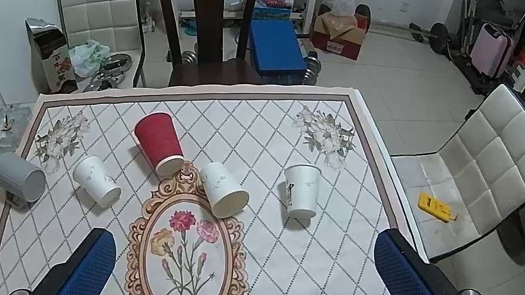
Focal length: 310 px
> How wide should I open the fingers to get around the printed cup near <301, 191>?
2.3 inches
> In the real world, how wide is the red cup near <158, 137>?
3.3 inches
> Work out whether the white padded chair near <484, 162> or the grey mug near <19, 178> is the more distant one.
the white padded chair
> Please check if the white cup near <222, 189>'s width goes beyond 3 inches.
no
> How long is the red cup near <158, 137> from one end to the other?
5.2 inches
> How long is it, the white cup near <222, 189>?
4.3 inches
